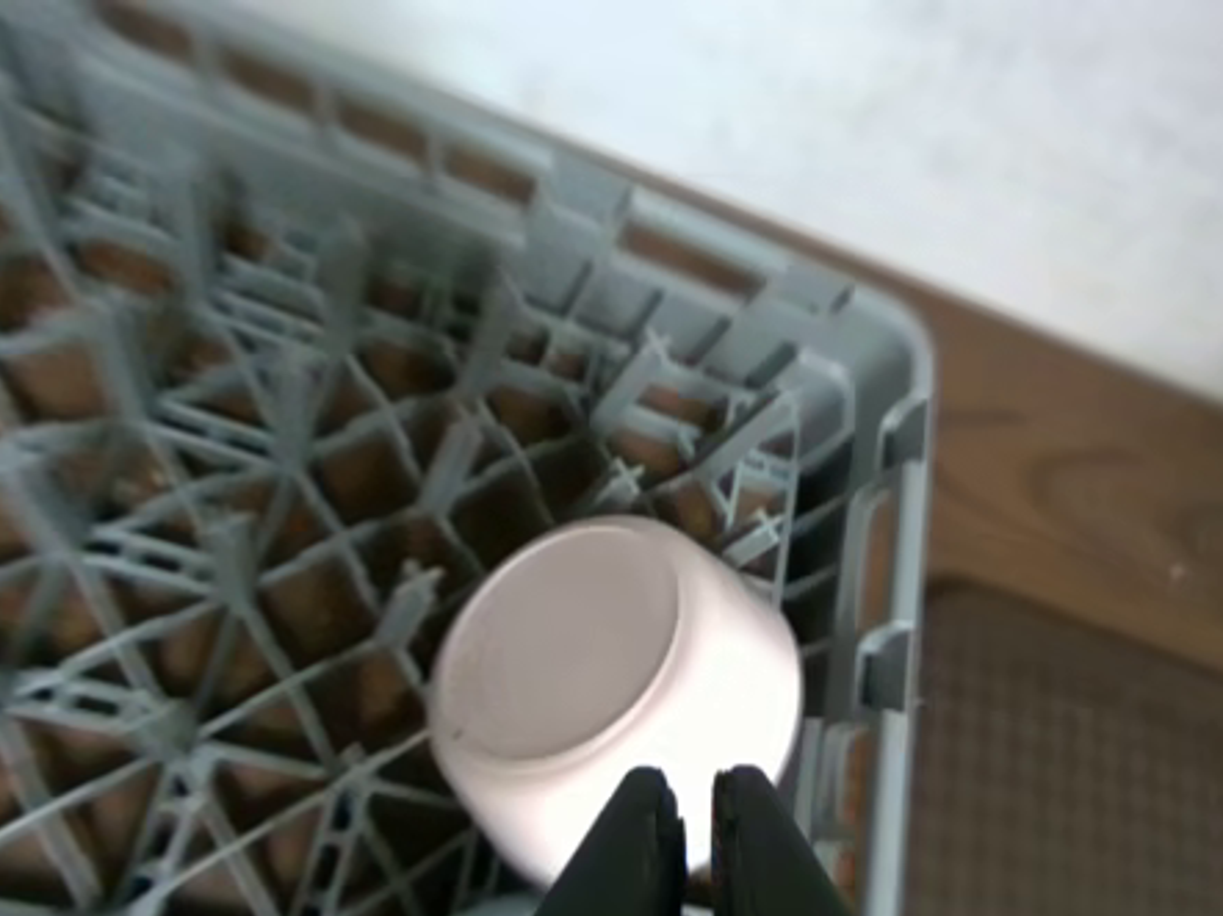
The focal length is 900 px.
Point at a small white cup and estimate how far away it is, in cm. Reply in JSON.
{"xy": [618, 660], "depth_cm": 25.4}
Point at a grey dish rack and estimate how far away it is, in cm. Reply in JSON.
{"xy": [255, 336], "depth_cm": 33.8}
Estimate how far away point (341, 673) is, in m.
0.319
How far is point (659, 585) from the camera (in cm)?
26.3
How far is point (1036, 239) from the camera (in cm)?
47.9
